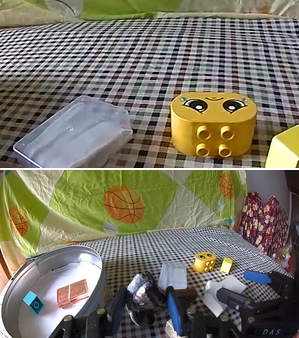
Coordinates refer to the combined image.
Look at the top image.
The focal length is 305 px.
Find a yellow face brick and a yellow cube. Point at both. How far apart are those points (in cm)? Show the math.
Yellow face brick: at (212, 125), depth ≈ 19.9 cm
Yellow cube: at (293, 155), depth ≈ 16.9 cm
Offset in the image plane ≈ 4.9 cm
Depth offset = 19.9 - 16.9 = 3.0 cm
Straight-line distance = √(offset in the image plane² + depth offset²) = √(4.9² + 3.0²) = 5.7 cm
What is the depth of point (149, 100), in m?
0.280
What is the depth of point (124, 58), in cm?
35.5
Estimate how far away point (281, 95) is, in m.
0.271
